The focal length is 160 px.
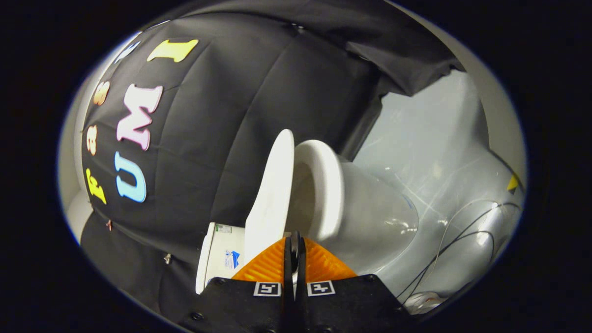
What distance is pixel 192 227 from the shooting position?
0.781 metres

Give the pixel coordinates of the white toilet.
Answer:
(369,217)

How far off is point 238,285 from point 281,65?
2.634 ft

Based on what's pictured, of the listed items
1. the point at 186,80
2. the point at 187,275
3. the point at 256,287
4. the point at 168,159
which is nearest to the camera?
the point at 256,287

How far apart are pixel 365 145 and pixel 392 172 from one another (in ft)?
0.855

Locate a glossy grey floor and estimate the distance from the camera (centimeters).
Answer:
(419, 147), 42.5 centimeters

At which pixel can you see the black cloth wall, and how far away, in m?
[231, 113], 0.631 m

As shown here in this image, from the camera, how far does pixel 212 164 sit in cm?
69.0

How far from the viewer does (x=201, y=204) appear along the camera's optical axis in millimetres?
747

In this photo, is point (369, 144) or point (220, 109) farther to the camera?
point (369, 144)

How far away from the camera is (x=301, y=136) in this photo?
0.747 metres

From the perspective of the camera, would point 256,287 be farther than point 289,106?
No

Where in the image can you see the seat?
(274, 194)

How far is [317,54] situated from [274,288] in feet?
2.946

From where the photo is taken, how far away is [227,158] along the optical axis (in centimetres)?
70.0

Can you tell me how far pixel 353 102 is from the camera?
0.743 meters

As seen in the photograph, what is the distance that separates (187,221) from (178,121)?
25.70 inches

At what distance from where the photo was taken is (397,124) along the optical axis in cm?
56.3

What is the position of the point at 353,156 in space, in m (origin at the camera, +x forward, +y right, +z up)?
(0.780, 0.292, 0.062)

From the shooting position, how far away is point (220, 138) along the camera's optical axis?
659mm

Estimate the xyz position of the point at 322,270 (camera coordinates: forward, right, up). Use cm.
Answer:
(8.2, 1.7, -7.6)
